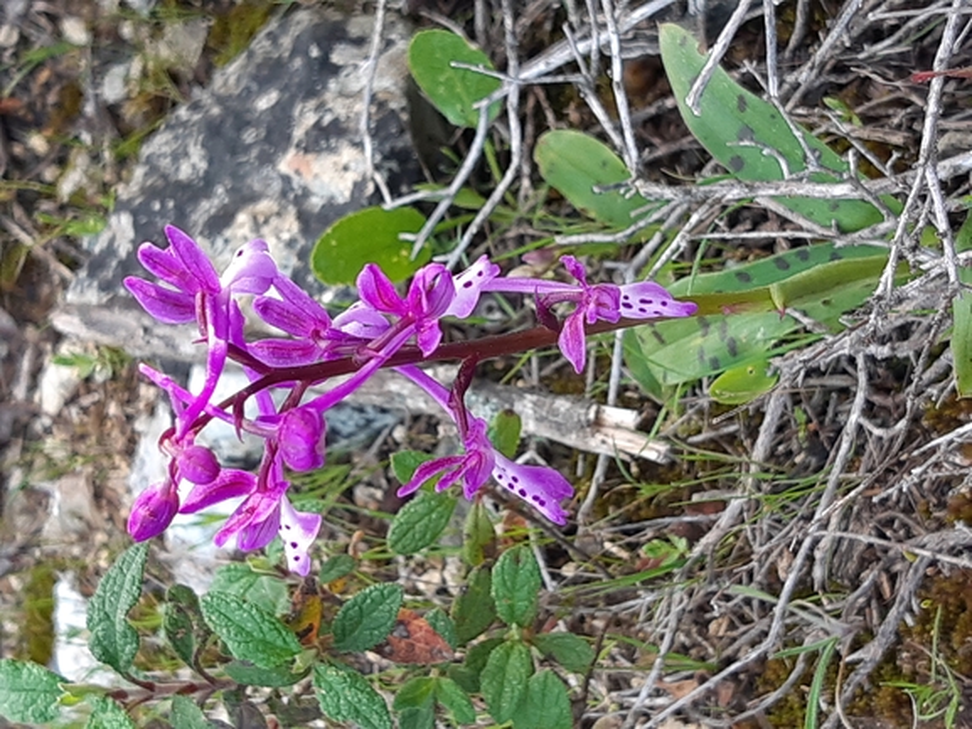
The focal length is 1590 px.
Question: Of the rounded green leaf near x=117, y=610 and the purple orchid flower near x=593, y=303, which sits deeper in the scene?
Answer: The rounded green leaf.

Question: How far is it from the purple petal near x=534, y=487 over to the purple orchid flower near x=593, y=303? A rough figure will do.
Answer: 4cm.

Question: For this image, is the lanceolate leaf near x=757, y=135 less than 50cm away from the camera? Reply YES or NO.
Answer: YES.

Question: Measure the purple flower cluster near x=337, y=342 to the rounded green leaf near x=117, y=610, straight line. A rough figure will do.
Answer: 8cm.

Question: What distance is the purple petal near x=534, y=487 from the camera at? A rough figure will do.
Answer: 28cm.

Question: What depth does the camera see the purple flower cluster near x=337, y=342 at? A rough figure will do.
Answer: 25cm.

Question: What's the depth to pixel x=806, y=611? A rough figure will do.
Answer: 33cm.

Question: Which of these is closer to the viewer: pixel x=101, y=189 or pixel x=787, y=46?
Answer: Pixel x=787, y=46.

